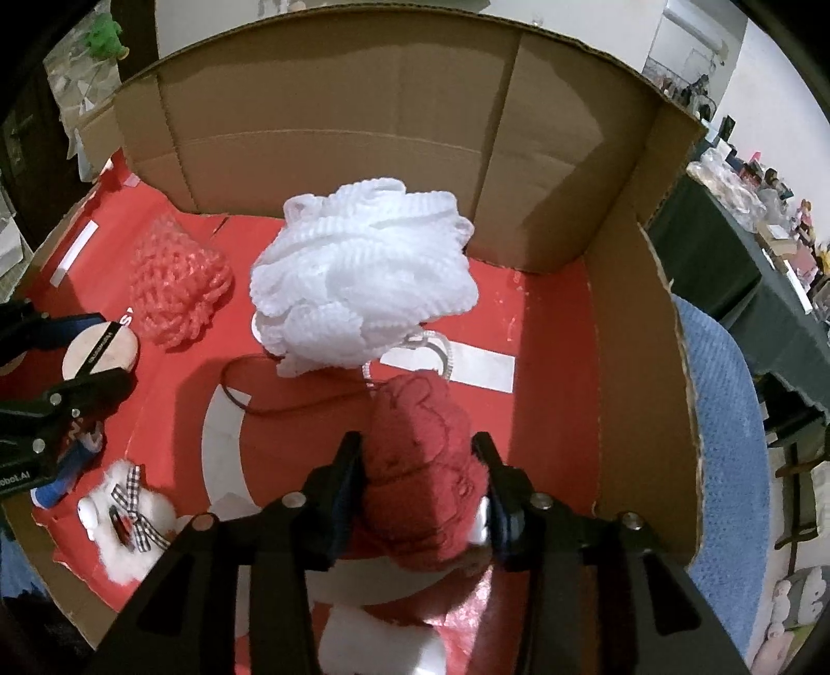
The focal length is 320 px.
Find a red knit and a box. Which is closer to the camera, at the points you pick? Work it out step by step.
Red knit: pixel (423, 468), depth: about 8.7 cm
Box: pixel (612, 322), depth: about 12.0 cm
Comparison: 8.7 < 12.0
Closer to the camera: red knit
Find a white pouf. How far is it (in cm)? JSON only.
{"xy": [363, 281], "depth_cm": 9.5}
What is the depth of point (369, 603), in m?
0.097
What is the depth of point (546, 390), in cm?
14.2
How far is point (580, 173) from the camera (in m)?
0.120
